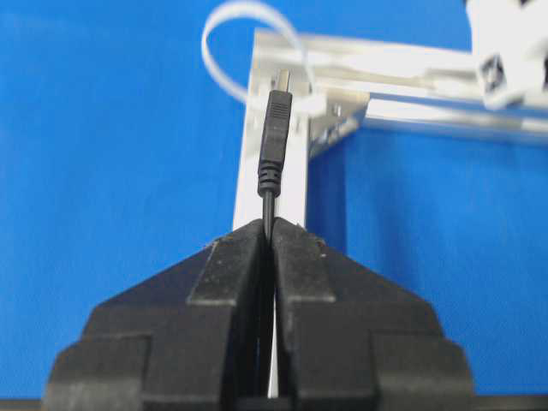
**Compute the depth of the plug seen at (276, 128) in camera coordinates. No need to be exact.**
The camera is 15 cm from the plug seen at (276, 128).

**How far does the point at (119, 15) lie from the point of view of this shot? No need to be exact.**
About 31 cm.

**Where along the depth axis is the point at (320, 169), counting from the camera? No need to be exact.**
27 cm.

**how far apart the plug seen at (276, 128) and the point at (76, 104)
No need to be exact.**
I get 16 cm.

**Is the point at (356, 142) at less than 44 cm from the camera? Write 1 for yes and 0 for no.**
1

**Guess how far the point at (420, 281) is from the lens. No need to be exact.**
About 24 cm from the camera.

